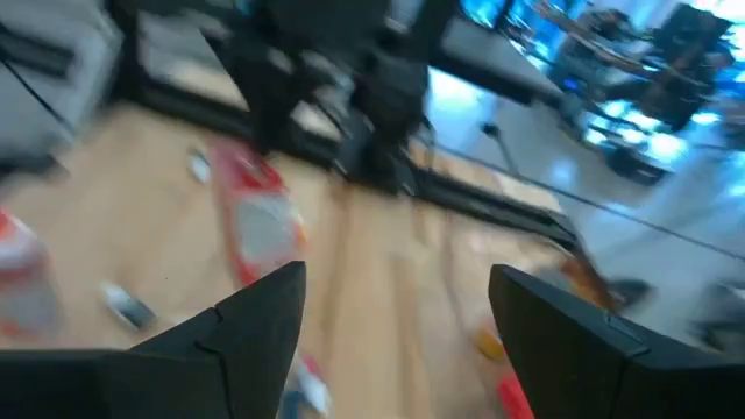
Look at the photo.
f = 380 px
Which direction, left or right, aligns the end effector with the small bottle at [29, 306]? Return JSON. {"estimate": "left"}
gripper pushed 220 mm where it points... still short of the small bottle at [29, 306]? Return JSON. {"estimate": false}
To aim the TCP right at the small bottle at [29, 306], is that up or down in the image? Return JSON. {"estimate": "down"}
